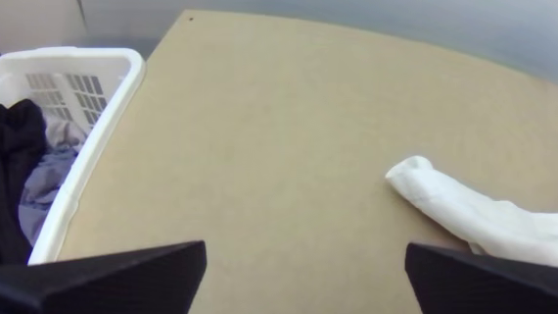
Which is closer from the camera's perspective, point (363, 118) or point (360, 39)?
point (363, 118)

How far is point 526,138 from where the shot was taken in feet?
1.170

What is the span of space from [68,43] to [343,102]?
2.732ft

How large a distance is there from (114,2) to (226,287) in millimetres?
694

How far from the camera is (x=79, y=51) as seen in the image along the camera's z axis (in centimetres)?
43.8

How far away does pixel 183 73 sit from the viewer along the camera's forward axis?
40.8 centimetres

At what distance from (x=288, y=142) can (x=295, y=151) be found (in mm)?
13

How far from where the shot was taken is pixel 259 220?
296mm

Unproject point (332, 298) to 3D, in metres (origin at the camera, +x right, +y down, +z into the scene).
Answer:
(0.042, 0.115, 0.255)

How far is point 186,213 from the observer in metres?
0.298

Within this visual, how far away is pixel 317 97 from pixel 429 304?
31.8 centimetres

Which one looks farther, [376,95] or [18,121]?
[18,121]

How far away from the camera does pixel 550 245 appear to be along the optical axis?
20.1 centimetres

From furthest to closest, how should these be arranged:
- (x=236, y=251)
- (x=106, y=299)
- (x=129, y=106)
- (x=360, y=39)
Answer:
(x=360, y=39), (x=129, y=106), (x=236, y=251), (x=106, y=299)

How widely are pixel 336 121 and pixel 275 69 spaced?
108mm

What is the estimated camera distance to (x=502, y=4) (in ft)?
1.525

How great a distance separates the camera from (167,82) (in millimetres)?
397

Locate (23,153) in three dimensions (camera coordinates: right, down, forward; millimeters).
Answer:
(-423, -9, 441)

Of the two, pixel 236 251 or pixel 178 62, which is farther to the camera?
pixel 178 62

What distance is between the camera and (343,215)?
298mm

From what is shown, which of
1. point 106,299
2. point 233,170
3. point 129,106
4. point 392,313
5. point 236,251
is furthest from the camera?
point 129,106

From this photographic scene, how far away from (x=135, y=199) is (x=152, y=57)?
219mm

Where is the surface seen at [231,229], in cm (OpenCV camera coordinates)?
(-4.2, 6.3, 29.1)
